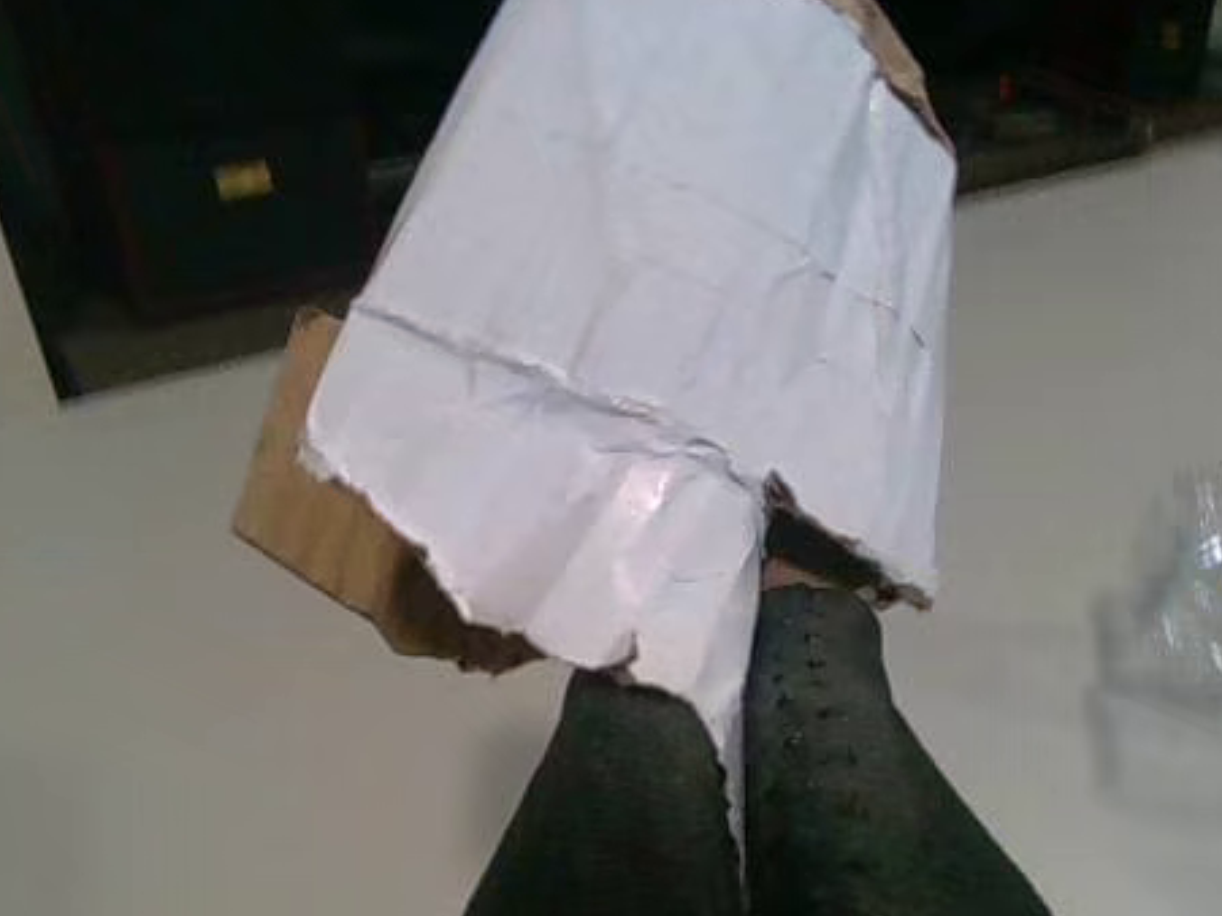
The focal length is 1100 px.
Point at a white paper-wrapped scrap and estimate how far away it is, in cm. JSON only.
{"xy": [654, 296], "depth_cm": 10.8}
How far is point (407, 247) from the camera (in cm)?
10.6
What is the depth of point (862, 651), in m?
0.09
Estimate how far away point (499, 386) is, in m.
0.10
